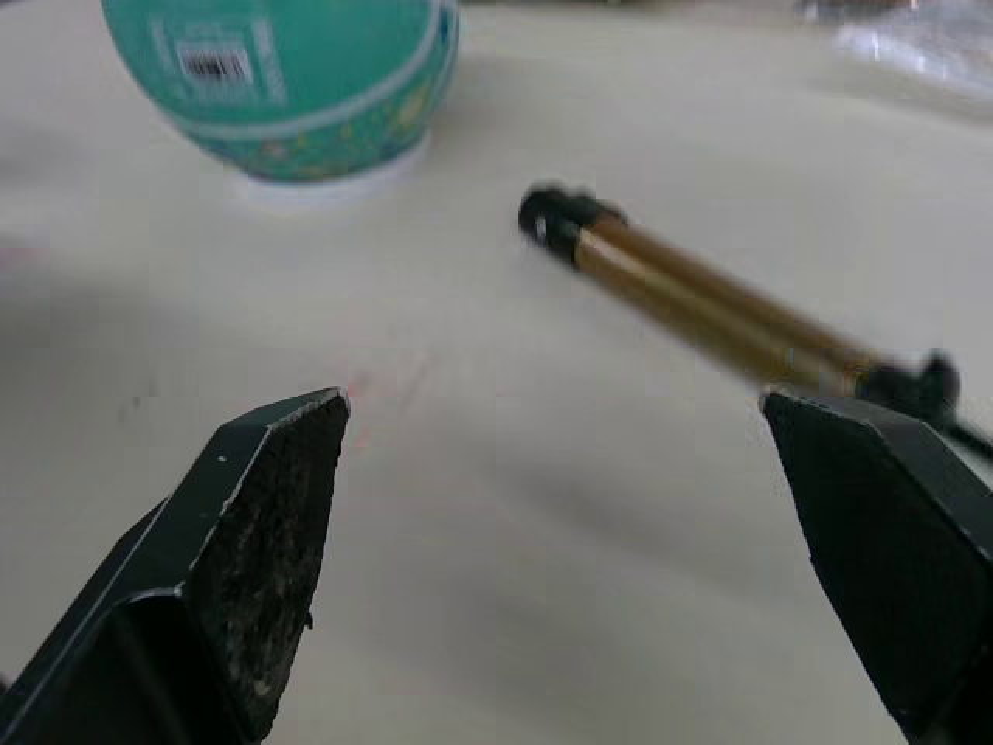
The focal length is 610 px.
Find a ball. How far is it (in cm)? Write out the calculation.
Pixel: (295, 89)
Edges: (145, 90), (444, 90)
Size in pixels = 444 - 145 = 299 px
Real size ≈ 14.5 cm
Distance = focal length · real size / size in pixels = 610 · 14.5 / 299 = 29.6 cm
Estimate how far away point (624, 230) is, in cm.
26.0
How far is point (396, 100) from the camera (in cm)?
29.9
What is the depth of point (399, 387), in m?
0.248
